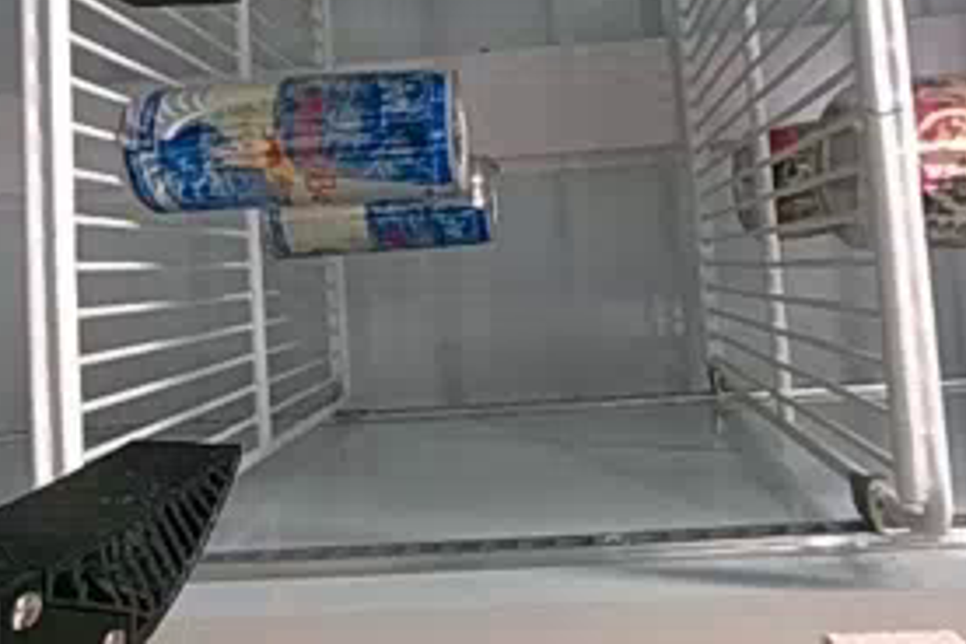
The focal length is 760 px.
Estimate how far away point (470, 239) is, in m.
0.433
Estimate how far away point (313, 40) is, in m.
0.599
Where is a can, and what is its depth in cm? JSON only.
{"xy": [348, 138], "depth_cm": 29.9}
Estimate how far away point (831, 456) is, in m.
0.322
